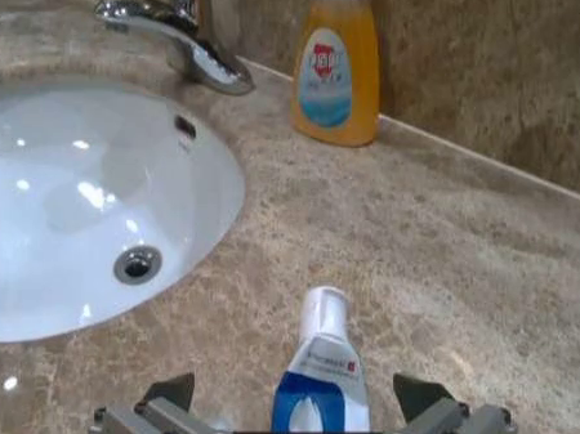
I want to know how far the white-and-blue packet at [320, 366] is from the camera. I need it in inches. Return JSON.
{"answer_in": 7.7}
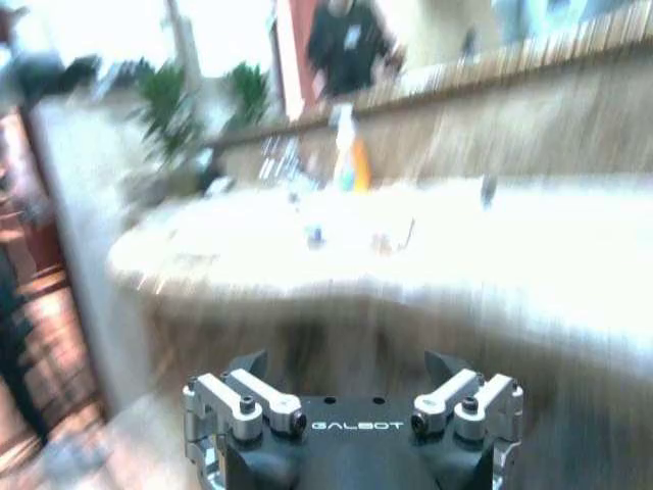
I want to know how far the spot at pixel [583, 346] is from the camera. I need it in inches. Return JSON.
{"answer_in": 9.4}
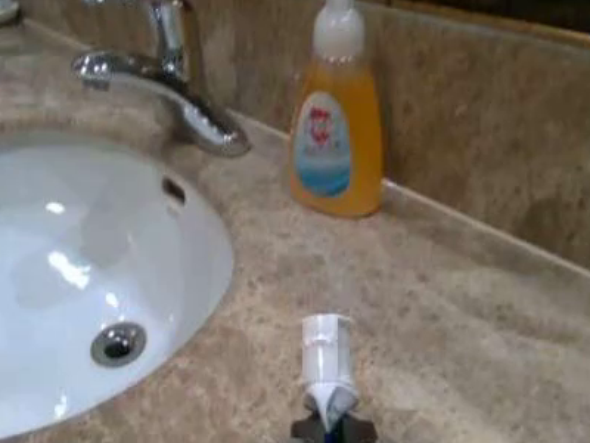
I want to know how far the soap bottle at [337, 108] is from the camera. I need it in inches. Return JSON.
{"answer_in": 16.6}
